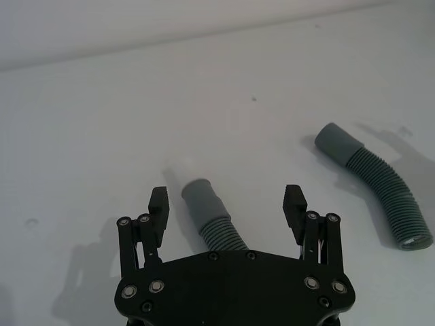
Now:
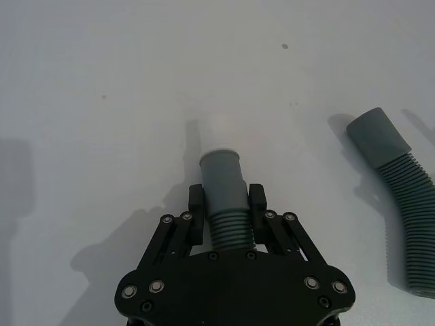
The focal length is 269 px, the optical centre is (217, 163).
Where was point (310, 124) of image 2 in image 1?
[288, 146]
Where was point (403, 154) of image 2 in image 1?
[359, 148]
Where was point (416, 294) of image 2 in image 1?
[406, 250]
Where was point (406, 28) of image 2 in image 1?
[338, 71]
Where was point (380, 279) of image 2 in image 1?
[375, 244]
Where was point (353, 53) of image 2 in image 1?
[305, 94]
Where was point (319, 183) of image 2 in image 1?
[306, 184]
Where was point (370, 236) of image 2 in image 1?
[357, 214]
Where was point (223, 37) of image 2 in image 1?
[211, 103]
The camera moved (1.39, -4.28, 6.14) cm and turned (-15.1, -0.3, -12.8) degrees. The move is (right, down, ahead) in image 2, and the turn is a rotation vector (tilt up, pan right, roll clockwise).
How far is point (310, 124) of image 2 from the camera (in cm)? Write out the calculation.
Same point in image 1: (288, 146)
Lens distortion: small
Without the rotation = (288, 146) rotated by (15.1, 0.3, 12.8) degrees = (303, 90)
Shift in y = 90 - 124 = -34 px
Pixels from centre = 90 - 163 = -73 px
Depth = (focal length * move down - pixels from centre * move ahead) / shift = (269 * (-4.28) - (-73) * 6.14) / (-34) = (-1151.32 - (-448.22)) / (-34) = -703.1 / (-34) = 20.7 cm
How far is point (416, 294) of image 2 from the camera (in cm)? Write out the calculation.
Same point in image 1: (406, 250)
Lens distortion: small
Without the rotation = (406, 250) rotated by (15.1, 0.3, 12.8) degrees = (381, 214)
Shift in y = 214 - 294 = -80 px
Pixels from centre = 214 - 163 = 51 px
Depth = (focal length * move down - pixels from centre * move ahead) / shift = (269 * (-4.28) - 51 * 6.14) / (-80) = (-1151.32 - 313.14) / (-80) = -1464.46 / (-80) = 18.3 cm
